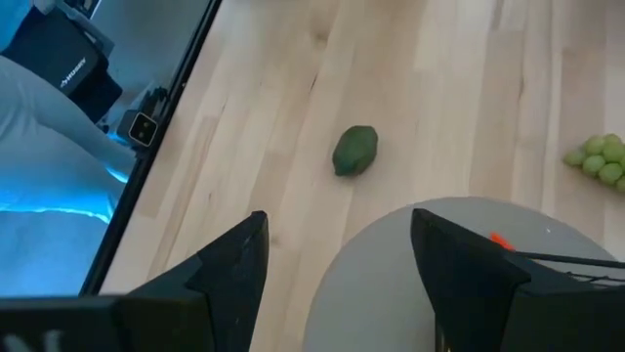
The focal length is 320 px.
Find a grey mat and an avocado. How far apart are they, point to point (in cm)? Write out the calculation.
Grey mat: pixel (386, 284), depth ≈ 36.9 cm
Avocado: pixel (355, 152), depth ≈ 39.9 cm
Gap across the image ≈ 15.9 cm
Depth gap = 39.9 - 36.9 = 3.0 cm
Straight-line distance = sqrt(gap across the image^2 + depth gap^2) = sqrt(15.9^2 + 3.0^2) = 16.2 cm
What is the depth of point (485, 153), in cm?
40.1
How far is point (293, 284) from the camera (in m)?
0.39
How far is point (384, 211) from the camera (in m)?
0.40
